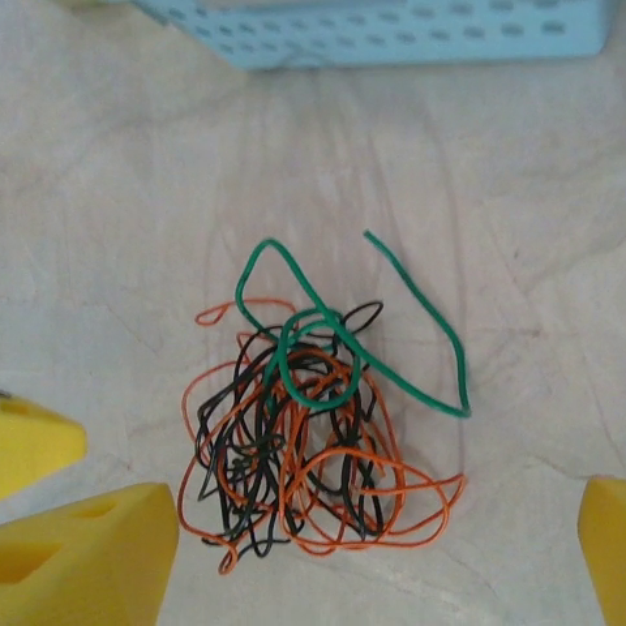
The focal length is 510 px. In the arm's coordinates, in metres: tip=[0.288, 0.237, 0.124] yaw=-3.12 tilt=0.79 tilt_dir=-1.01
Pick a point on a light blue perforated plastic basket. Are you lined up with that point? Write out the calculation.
Light blue perforated plastic basket: at (387, 33)
Going straight down, the gripper lands at: (513, 459)
Gap right in the picture ≈ -0.031 m
Gap up in the picture ≈ 0.167 m
Picture right, in the arm's axes = (cos(yaw), sin(yaw)) = (cos(-3.12), sin(-3.12)) = (-1.000, -0.022)
Picture up, in the arm's axes = (-sin(yaw), cos(yaw)) = (0.022, -1.000)
Move = gap right × picture right + gap up × picture up = -0.031 × (-1.000, -0.022) + 0.167 × (0.022, -1.000) = (0.035, -0.166) m
Target = tip + move = (0.288, 0.237) + (0.035, -0.166) = (0.323, 0.071) m
Length of the move = √(0.035² + (-0.166)²) = 0.170 m
Lined up (within 0.02 m)? 0.170 ≥ 0.02, so no
